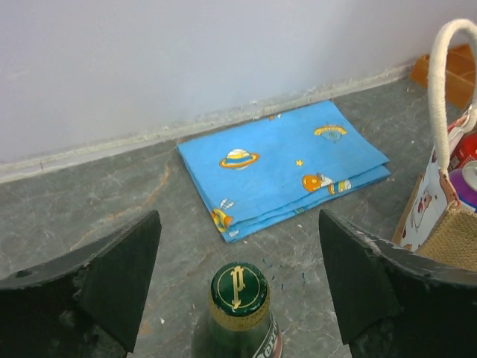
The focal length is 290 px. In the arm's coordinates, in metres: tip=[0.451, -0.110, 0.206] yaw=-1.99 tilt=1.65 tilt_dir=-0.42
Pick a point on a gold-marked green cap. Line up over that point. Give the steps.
Gold-marked green cap: pixel (238, 286)
Spot straight below the gripper: (242, 332)
Error right in the picture ~ 0.001 m
Error up in the picture ~ -0.037 m (as if seen from straight overhead; perspective puts the point's pixel above the landing spot)
Picture right, in the arm's axes = (cos(yaw), sin(yaw)) = (cos(-1.99), sin(-1.99)) = (-0.407, -0.913)
Picture up, in the arm's axes = (-sin(yaw), cos(yaw)) = (0.913, -0.407)
Move = error right * picture right + error up * picture up = 0.001 * (-0.407, -0.913) + (-0.037) * (0.913, -0.407) = (-0.034, 0.014) m
Goal = tip + move = (0.451, -0.110) + (-0.034, 0.014) = (0.417, -0.096) m
Length of the move = sqrt((-0.034)**2 + 0.014**2) = 0.037 m
Lined up before the move (within 0.02 m)? 0.037 >= 0.02, so no
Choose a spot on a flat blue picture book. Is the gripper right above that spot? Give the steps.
Flat blue picture book: pixel (282, 168)
Spot straight below the gripper: (242, 332)
Error right in the picture ~ 0.060 m
Error up in the picture ~ 0.210 m
Picture right, in the arm's axes = (cos(yaw), sin(yaw)) = (cos(-1.99), sin(-1.99)) = (-0.407, -0.913)
Picture up, in the arm's axes = (-sin(yaw), cos(yaw)) = (0.913, -0.407)
Move = error right * picture right + error up * picture up = 0.060 * (-0.407, -0.913) + 0.210 * (0.913, -0.407) = (0.167, -0.140) m
Goal = tip + move = (0.451, -0.110) + (0.167, -0.140) = (0.618, -0.250) m
Length of the move = sqrt(0.167**2 + (-0.140)**2) = 0.218 m
Lined up (within 0.02 m)? 0.218 >= 0.02, so no
